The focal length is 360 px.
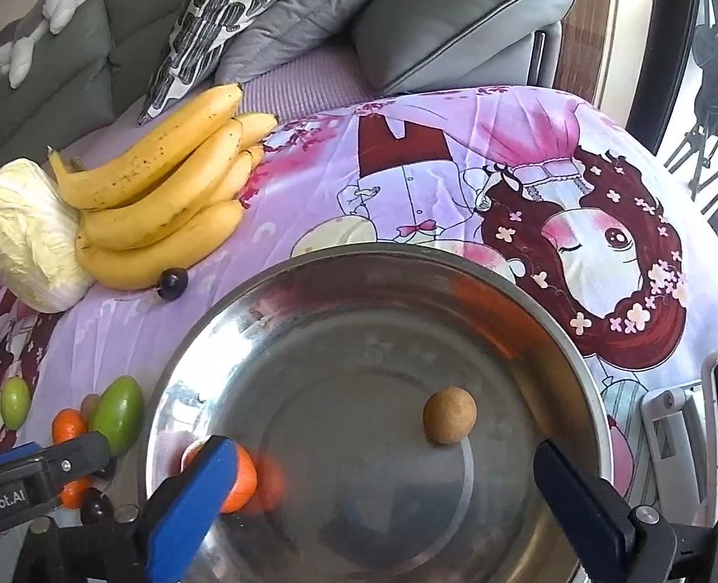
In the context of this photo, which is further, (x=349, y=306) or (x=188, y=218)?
(x=188, y=218)

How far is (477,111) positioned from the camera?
318 mm

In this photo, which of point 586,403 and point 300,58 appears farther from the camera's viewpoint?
point 300,58

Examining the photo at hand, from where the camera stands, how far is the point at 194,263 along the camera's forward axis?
0.270 m

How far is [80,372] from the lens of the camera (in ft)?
0.759

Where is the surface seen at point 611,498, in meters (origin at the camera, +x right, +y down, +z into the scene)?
(0.061, 0.049, 0.060)

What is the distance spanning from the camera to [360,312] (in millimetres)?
206

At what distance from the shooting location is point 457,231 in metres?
0.225

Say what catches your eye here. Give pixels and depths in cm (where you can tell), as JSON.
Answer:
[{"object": "grey sofa", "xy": [57, 99]}, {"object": "cartoon-print cloth", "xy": [493, 186], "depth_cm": 24.9}, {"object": "plush toy", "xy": [43, 11]}]

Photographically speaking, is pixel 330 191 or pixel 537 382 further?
pixel 330 191

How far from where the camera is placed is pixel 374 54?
1.268ft

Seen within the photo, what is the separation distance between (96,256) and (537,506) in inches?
14.28

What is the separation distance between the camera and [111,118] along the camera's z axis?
0.816m

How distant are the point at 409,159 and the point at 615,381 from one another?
0.230 meters

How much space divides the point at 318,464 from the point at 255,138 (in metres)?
0.269

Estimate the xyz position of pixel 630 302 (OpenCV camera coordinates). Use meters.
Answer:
(0.164, 0.002, 0.171)

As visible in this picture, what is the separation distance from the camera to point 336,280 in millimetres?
202

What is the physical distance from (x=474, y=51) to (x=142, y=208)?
0.387m
